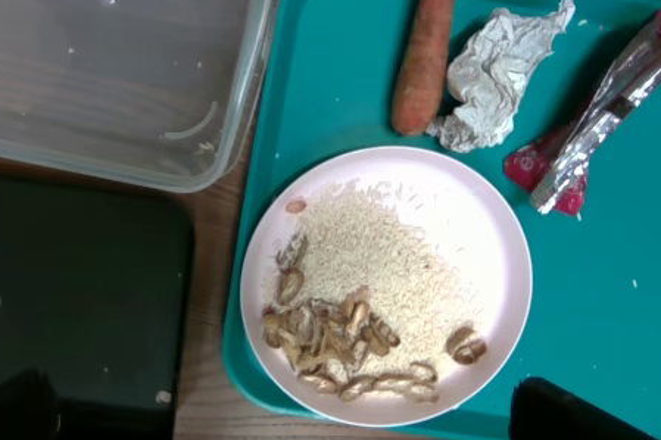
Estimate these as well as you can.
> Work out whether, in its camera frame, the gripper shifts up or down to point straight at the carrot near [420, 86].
up
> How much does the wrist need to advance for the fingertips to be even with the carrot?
approximately 0.211m
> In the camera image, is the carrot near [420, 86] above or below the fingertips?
above
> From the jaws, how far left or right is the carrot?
right: 0.078m
